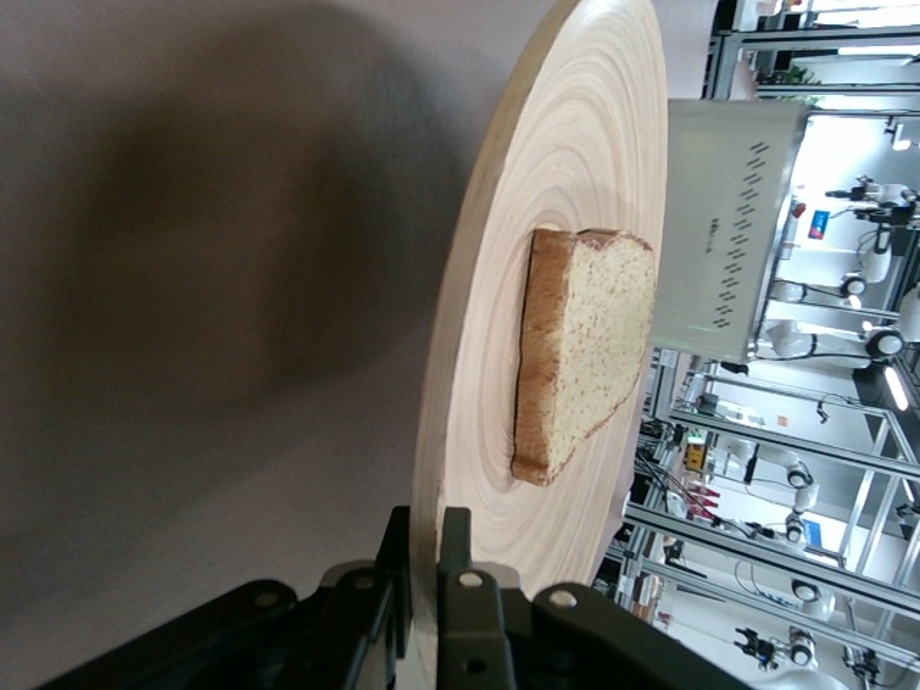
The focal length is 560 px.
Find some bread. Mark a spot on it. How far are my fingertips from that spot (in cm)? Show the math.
Where the fingertips would meet: at (429, 561), depth ≈ 16.4 cm
Bread: at (590, 301), depth ≈ 24.3 cm
Forward = object depth − fingertip depth = 24.3 − 16.4 = 7.9 cm
Right of the fingertips ≈ 6.5 cm
Down from the fingertips ≈ -8.4 cm
Total distance = √(forward² + right² + down²) = √(7.9² + 6.5² + (-8.4)²) = 13.2 cm
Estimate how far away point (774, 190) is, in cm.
48.2
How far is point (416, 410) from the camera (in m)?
0.317
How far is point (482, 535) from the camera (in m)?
0.225
